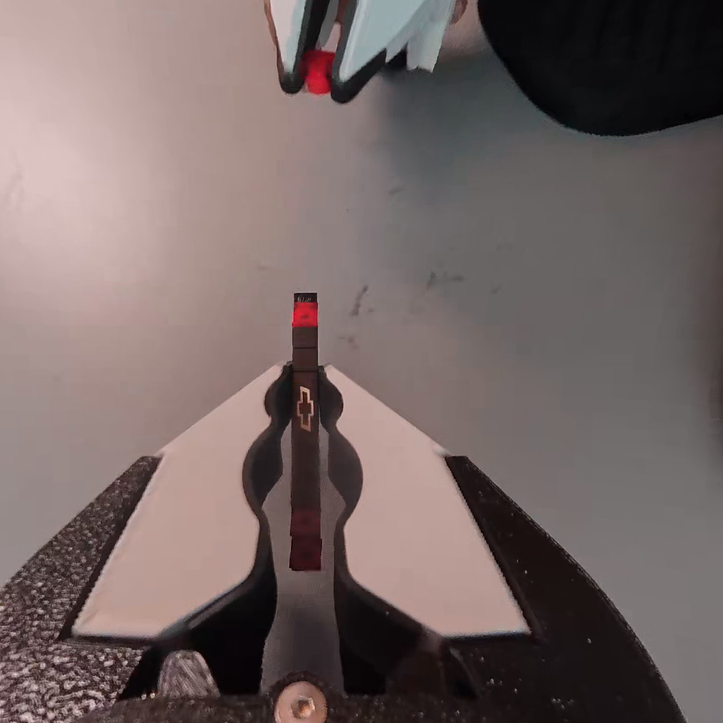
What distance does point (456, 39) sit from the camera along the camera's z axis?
0.273 meters

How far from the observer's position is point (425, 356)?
0.632 ft

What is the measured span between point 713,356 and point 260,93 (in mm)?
239

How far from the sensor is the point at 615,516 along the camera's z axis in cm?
17.9

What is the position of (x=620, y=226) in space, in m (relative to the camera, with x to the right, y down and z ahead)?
(0.119, -0.061, 0.239)

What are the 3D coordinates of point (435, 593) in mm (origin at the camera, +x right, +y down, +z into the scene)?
(11, 35, 67)

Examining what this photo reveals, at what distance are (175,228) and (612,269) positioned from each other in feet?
0.643

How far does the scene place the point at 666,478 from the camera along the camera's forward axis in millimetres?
190

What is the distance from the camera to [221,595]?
2.44 inches

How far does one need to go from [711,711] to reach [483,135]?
0.836 ft

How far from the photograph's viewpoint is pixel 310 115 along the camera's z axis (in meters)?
0.234

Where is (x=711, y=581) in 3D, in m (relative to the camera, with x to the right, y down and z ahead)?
(0.128, 0.083, 0.176)

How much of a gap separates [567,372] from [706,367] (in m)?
0.064

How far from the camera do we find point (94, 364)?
6.47 inches

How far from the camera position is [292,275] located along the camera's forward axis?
0.197 m

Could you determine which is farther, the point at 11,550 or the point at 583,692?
the point at 11,550

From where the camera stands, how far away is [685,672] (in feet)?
0.526

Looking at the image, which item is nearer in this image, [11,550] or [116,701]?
[116,701]

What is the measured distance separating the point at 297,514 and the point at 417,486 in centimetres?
4.3
